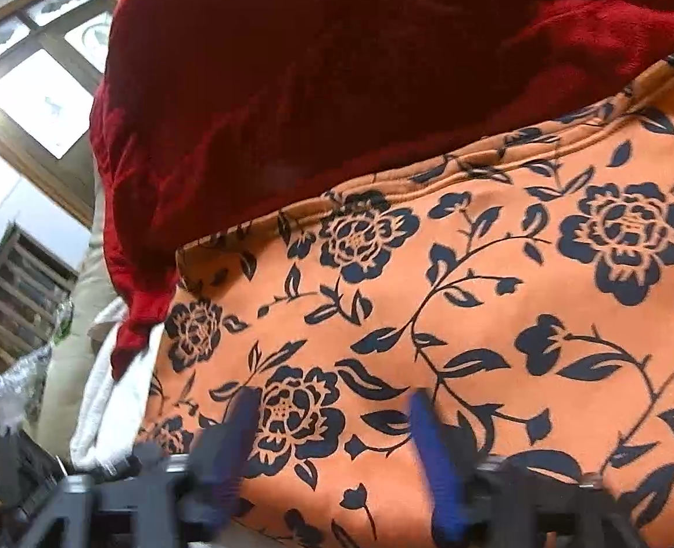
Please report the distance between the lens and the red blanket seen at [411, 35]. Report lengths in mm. About 309 millimetres from the camera.
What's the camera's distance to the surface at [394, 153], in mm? The depth is 355 millimetres.
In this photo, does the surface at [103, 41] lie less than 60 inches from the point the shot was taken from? no
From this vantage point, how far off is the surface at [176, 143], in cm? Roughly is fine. About 44 centimetres.
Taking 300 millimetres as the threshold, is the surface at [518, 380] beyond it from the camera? no
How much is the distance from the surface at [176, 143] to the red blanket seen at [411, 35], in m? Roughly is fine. approx 0.33 metres
